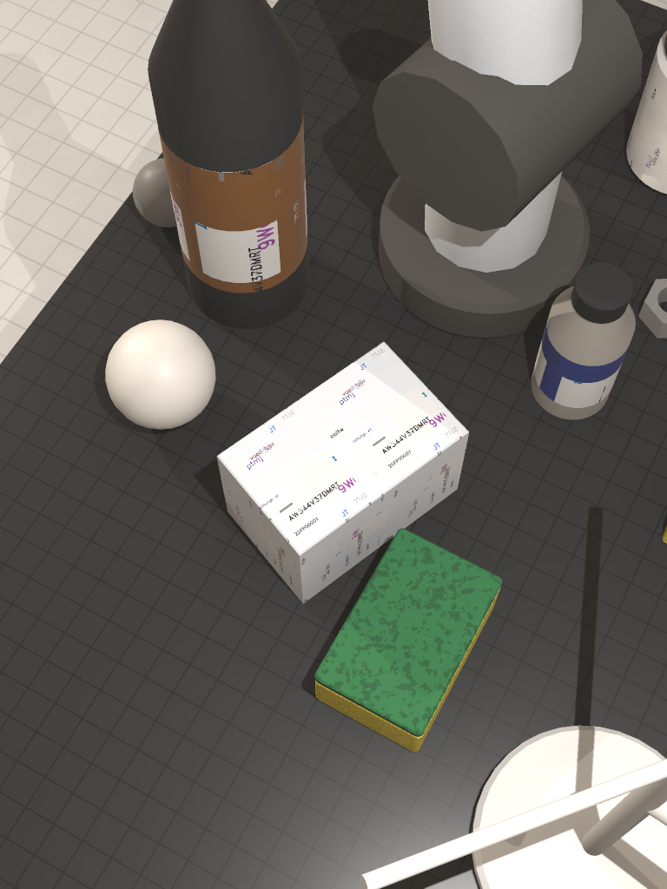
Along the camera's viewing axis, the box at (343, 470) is sixty-four centimetres out.
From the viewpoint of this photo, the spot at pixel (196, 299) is seventy-six centimetres away.
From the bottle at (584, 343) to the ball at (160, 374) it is twenty-three centimetres.
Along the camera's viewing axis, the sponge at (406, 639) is sixty-four centimetres out.
